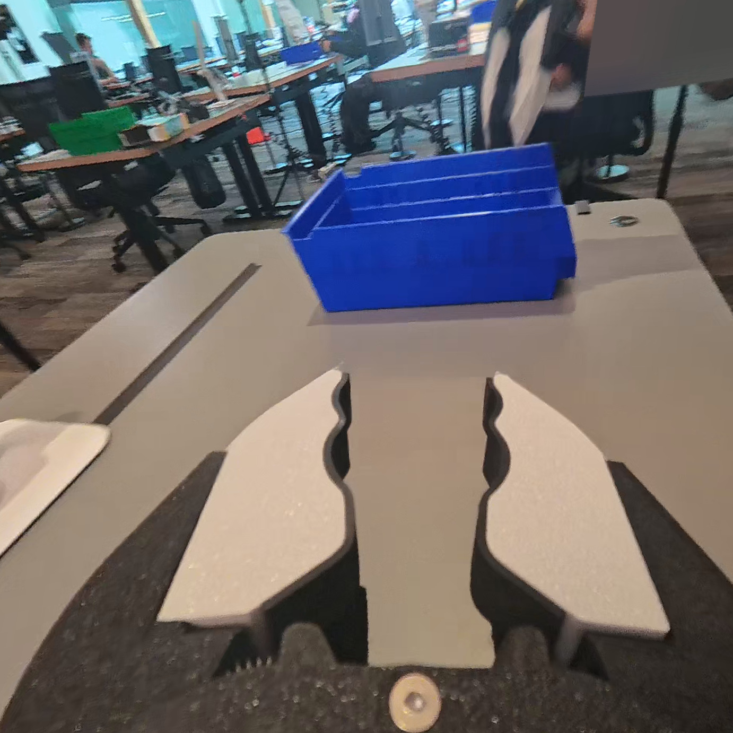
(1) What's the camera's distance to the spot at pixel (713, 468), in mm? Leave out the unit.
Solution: 250
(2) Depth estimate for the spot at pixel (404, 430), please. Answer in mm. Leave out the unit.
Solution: 346
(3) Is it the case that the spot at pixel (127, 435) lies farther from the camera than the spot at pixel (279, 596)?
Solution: Yes
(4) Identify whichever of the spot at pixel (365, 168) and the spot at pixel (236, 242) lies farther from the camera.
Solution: spot at pixel (236, 242)
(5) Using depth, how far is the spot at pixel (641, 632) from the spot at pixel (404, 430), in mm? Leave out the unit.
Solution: 294
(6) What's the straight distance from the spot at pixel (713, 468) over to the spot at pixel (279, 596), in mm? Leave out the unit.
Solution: 308
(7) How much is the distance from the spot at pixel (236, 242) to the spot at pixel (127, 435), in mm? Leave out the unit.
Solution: 467
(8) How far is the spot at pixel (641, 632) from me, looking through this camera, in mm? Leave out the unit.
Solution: 53
